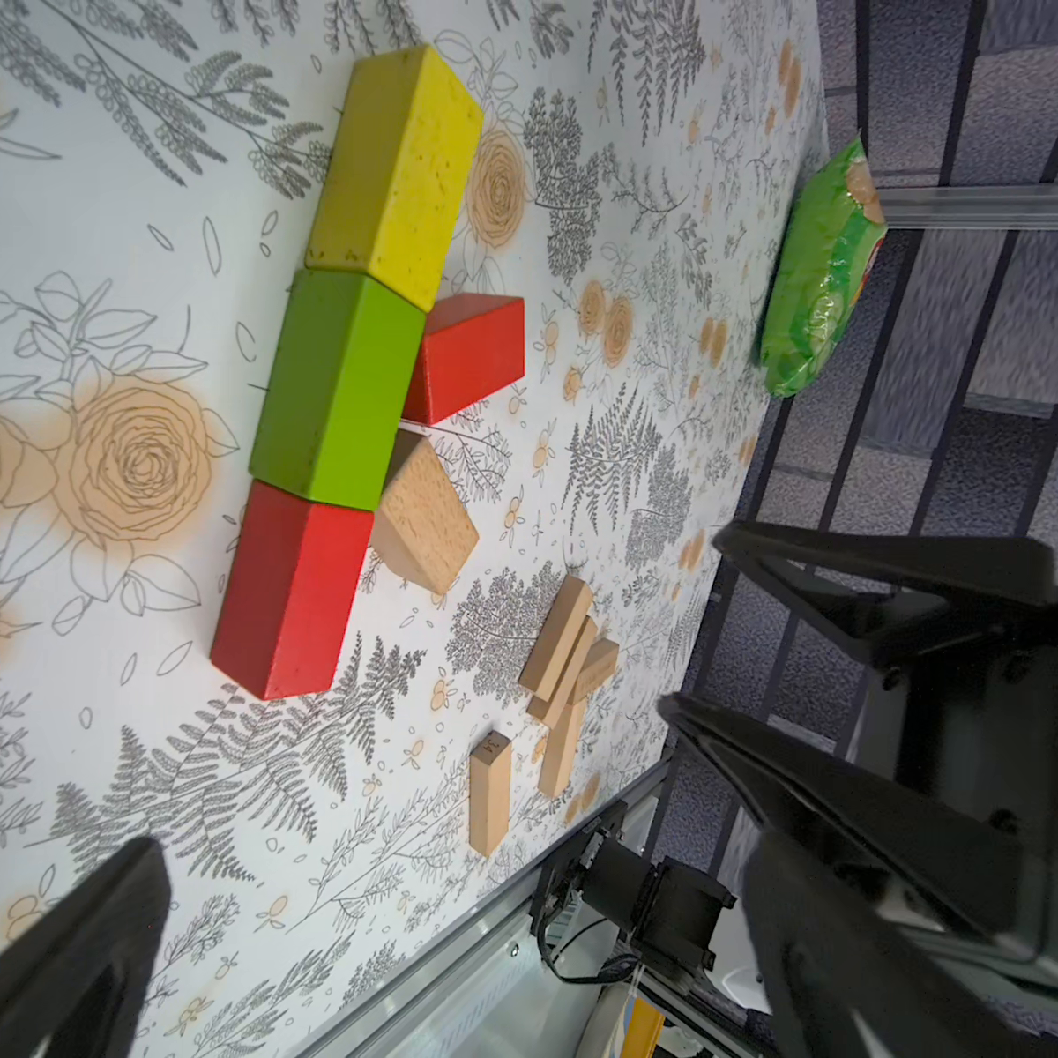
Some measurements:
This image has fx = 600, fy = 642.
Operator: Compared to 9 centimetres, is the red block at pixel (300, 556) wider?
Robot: Nope
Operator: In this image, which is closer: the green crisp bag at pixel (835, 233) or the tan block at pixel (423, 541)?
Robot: The tan block
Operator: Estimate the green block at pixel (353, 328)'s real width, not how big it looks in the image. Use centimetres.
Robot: 4.0 centimetres
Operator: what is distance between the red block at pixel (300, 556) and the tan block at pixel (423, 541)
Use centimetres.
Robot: 5.5 centimetres
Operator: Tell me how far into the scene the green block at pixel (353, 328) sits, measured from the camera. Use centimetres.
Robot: 16.5 centimetres
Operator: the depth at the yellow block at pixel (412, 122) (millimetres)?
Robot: 161 millimetres
